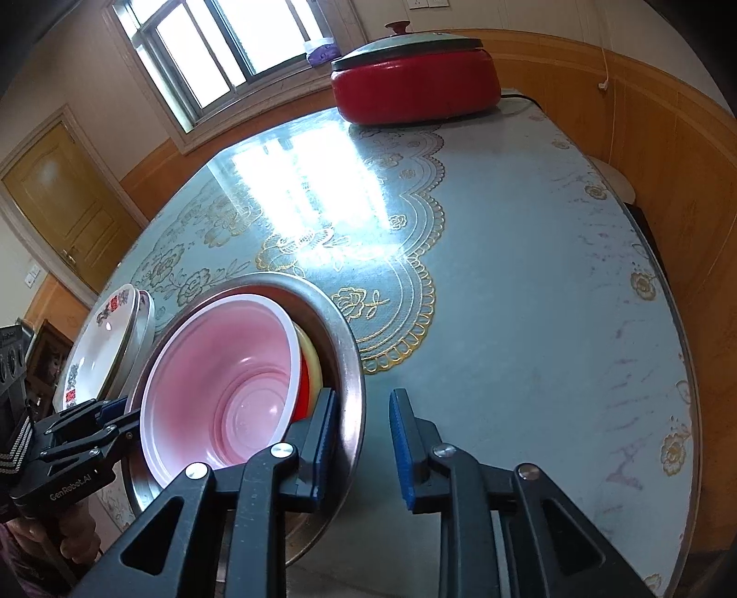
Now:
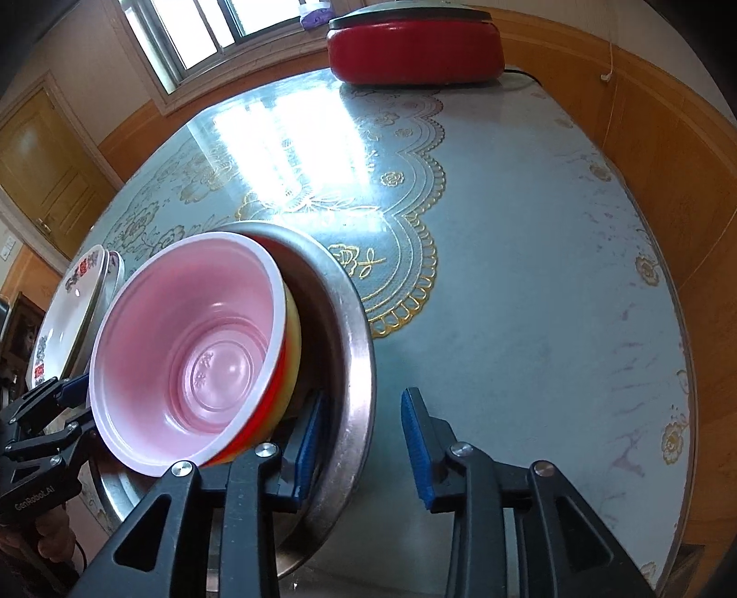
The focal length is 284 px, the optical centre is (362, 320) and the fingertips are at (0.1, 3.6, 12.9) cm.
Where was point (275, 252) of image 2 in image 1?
[290, 303]
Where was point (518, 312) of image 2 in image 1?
[511, 341]
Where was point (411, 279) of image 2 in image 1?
[411, 317]
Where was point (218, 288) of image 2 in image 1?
[248, 342]
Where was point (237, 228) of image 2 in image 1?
[257, 279]
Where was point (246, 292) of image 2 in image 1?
[270, 344]
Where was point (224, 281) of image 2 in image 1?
[252, 337]
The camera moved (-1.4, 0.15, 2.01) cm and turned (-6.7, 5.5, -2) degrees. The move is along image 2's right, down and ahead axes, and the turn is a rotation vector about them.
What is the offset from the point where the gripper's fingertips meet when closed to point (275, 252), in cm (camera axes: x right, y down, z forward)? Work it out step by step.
In image 1: (290, 303)
Lens distortion: too large to triangulate
Depth ≈ 13.4 cm
Right of the camera ≈ -4.3 cm
Down from the camera ≈ -3.4 cm
From the fingertips = (right, down, depth) - fingertips = (-4.3, -3.4, 13.4) - (0.1, 3.6, 12.9) = (-4.4, -7.0, 0.5) cm
If I closed now, would that point be between the fingertips? no
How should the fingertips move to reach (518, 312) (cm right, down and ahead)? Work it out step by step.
In image 1: (511, 341)
Lens distortion: significant, but it mostly cancels in the depth
Corrected for the turn = (511, 341) rotated by (6.7, -5.5, 2) degrees = (477, 312)
Disparity in x = 477 - 518 = -41 px
Pixels from centre = 477 - 362 = 115 px
Depth = (focal length × move right - pixels from centre × move ahead) / disparity = (284 × (-1.4) - 115 × 2.01) / (-41) = (-397.6 - 231.15) / (-41) = -628.75 / (-41) = 15.3 cm
Right of the camera ≈ 9.4 cm
Down from the camera ≈ -0.5 cm
From the fingertips = (right, down, depth) - fingertips = (9.4, -0.5, 15.3) - (0.1, 3.6, 12.9) = (9.3, -4.1, 2.4) cm
If I closed now, would that point be between the fingertips? no
